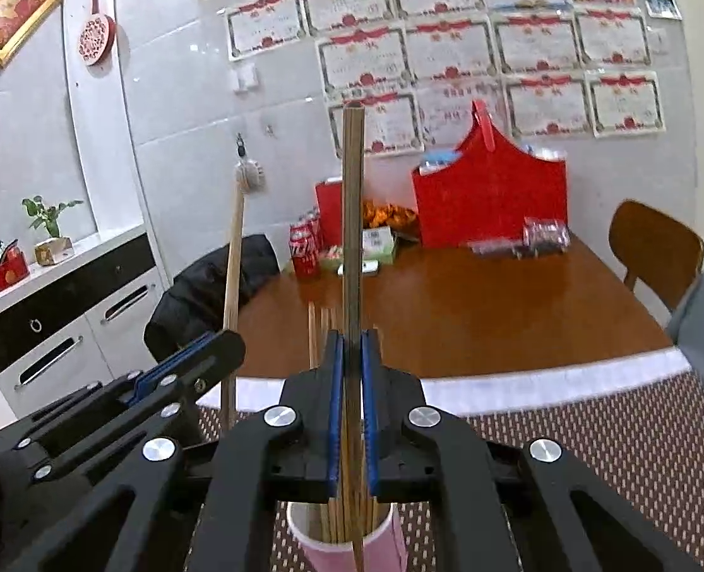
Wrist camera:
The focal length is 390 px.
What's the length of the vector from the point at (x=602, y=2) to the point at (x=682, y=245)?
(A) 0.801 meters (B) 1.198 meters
(A)

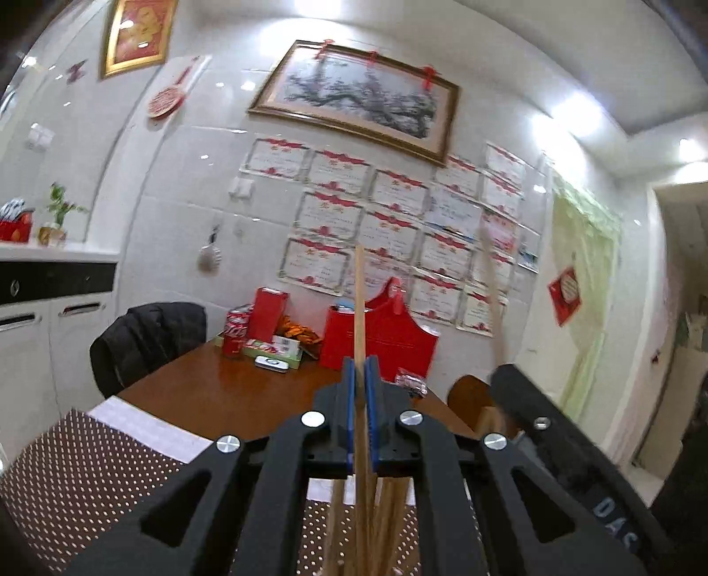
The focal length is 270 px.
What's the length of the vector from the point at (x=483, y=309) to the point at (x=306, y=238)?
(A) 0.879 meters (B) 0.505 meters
(A)

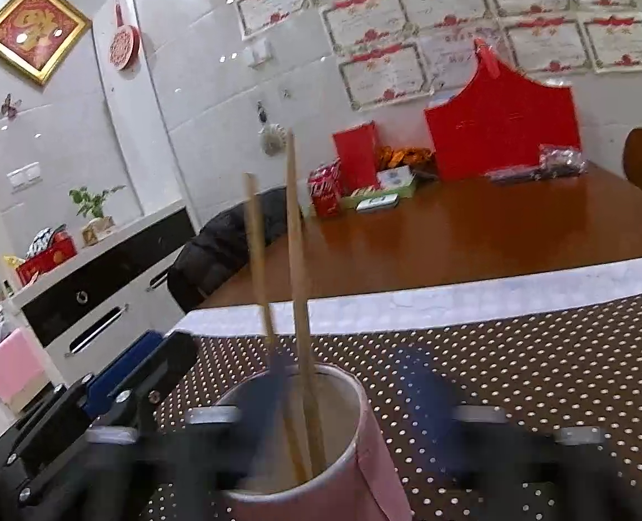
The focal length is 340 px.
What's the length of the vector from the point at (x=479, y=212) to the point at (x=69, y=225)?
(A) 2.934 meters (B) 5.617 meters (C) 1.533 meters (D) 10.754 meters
(C)

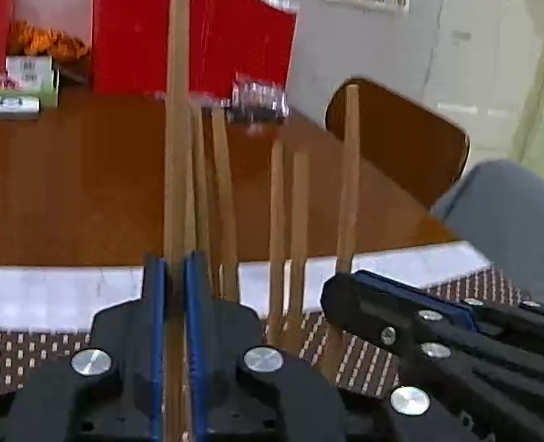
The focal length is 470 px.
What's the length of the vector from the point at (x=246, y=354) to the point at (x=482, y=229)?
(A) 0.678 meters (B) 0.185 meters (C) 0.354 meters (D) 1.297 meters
(A)

